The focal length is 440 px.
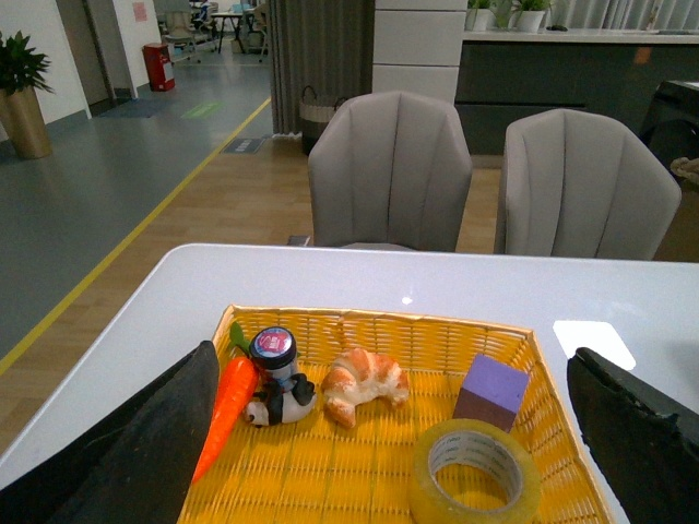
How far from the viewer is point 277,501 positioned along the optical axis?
1.318 feet

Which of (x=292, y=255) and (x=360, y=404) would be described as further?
(x=292, y=255)

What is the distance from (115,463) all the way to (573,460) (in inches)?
16.97

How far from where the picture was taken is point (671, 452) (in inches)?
2.81

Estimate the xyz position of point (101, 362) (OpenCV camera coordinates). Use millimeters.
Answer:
(-328, 126, 574)

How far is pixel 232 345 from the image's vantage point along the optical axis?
51.3 centimetres

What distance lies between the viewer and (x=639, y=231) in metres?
0.99

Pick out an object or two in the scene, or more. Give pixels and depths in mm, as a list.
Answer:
- carrot [227, 409]: 432 mm

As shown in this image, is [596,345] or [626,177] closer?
[596,345]

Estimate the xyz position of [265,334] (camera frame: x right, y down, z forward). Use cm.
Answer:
(-8.9, 7.2, 47.0)

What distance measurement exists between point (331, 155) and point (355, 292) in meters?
0.45

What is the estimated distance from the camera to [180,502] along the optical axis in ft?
0.28

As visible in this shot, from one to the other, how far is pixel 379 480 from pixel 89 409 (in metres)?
0.35

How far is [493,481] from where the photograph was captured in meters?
0.42

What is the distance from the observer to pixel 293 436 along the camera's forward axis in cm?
46.1

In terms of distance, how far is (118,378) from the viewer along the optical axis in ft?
1.80

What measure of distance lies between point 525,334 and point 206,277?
0.52 meters
